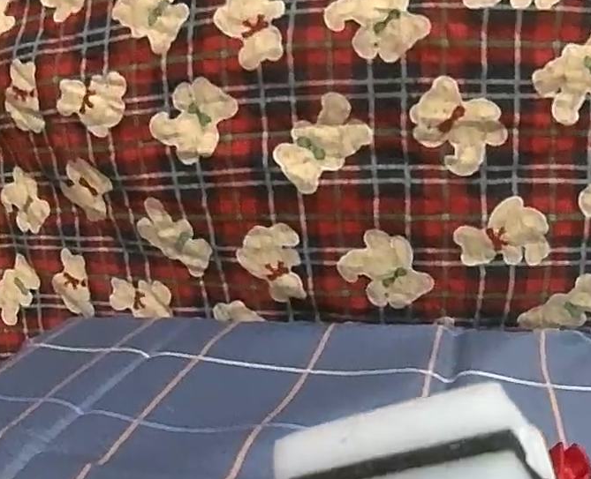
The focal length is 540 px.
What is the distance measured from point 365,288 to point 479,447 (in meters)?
0.363

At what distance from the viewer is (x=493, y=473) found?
0.087 meters

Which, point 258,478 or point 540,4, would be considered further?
point 540,4

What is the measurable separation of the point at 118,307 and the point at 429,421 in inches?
19.43

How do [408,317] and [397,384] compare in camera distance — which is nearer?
[397,384]

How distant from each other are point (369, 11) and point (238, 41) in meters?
0.103

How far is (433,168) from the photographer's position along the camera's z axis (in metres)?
0.406

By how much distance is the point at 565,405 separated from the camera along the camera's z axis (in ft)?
1.009

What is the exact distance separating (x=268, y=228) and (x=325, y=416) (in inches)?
7.27

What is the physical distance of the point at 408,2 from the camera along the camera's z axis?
1.226 feet

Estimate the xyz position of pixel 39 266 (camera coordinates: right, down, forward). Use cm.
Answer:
(-29.2, 1.5, 56.5)

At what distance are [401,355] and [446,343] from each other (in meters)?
0.043

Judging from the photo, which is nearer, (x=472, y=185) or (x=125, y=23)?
(x=472, y=185)

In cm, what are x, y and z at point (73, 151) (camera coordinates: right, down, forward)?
(-21.1, -9.1, 48.0)

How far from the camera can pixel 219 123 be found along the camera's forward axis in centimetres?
43.6

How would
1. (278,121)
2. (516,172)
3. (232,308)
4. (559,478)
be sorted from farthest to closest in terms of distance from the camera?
1. (232,308)
2. (278,121)
3. (516,172)
4. (559,478)

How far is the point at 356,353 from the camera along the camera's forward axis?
0.408m

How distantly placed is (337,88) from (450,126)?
3.56 inches

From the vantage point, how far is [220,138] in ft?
1.437

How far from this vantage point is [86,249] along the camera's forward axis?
53.6 centimetres

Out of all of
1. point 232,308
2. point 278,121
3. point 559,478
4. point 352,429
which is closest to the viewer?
point 352,429

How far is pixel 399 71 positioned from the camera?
38.8cm

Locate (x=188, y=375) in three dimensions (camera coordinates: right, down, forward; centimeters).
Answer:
(-8.2, 9.7, 38.9)
